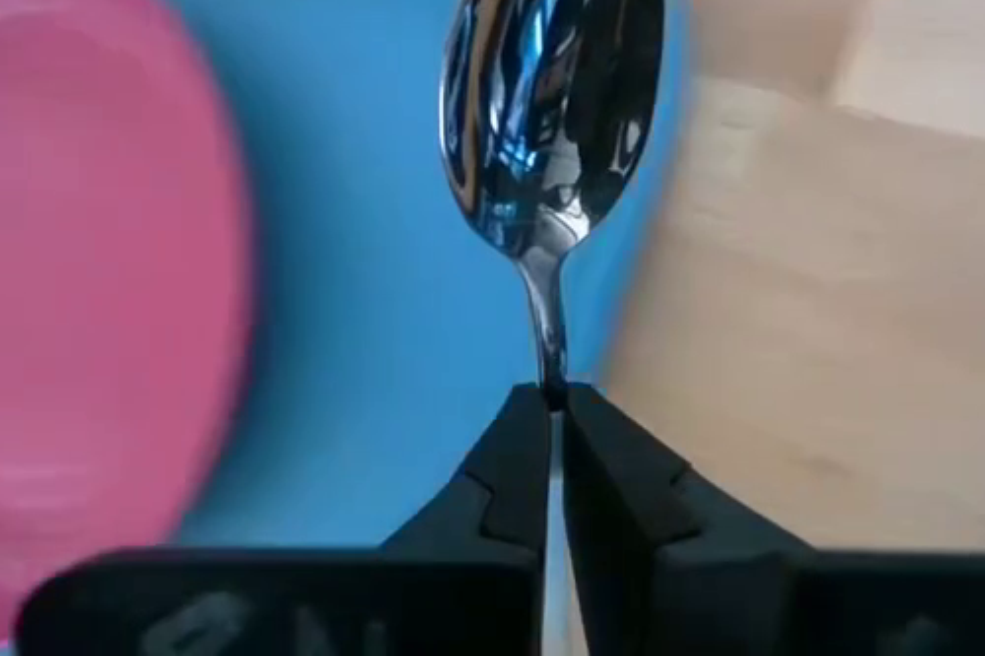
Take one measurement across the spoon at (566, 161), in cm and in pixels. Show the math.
Physical size ≈ 3.1 cm
Edges: (442, 141), (633, 173)
Apparent size = sqrt((633 - 442)^2 + (173 - 141)^2) = 194 px
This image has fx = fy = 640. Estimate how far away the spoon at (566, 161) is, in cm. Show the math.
Distance from the camera = focal length * physical size / apparent size = 640 * 3.1 / 194 = 10.2 cm
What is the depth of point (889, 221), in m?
0.171
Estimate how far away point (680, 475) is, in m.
0.071
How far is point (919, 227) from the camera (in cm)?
16.9
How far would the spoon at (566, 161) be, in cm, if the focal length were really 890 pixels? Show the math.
Distance from the camera = focal length * physical size / apparent size = 890 * 3.1 / 194 = 14.2 cm
